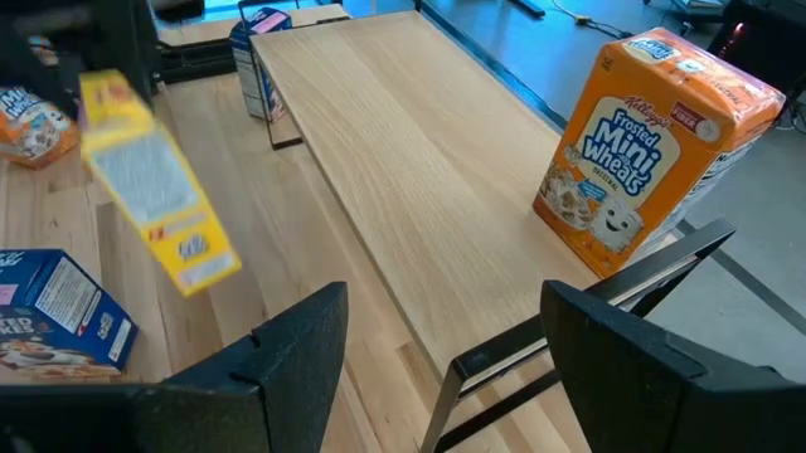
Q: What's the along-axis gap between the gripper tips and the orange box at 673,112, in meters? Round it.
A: around 0.09 m
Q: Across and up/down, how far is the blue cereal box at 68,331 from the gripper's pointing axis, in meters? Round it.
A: left: 0.24 m, down: 0.11 m
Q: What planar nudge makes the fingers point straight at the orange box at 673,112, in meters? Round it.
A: right: 0.11 m, up: 0.04 m
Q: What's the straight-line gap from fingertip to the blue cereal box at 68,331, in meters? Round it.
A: around 0.30 m
